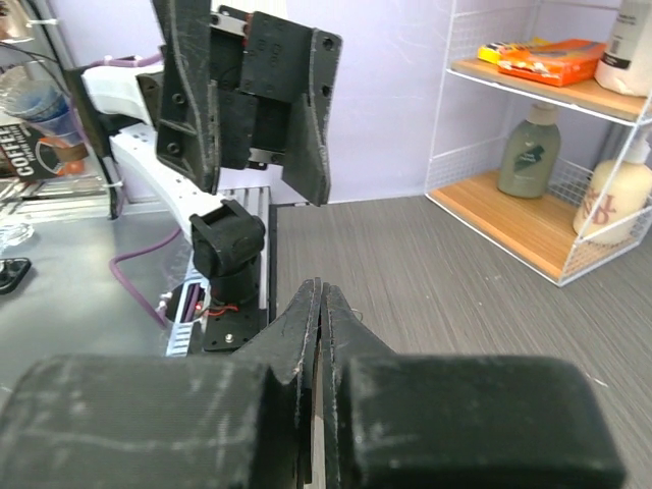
Tell me the distance from the viewpoint to the point at (50, 29).
[1] 1.056 m [2] 0.336 m [3] 0.596 m
Answer:
3
Tell me the distance from the viewpoint to the point at (480, 251).
[1] 1.155 m [2] 0.365 m [3] 0.205 m [4] 0.649 m
Answer:
4
Tell me the distance from the viewpoint to the point at (279, 288).
[1] 0.418 m [2] 0.598 m [3] 0.292 m
Answer:
2
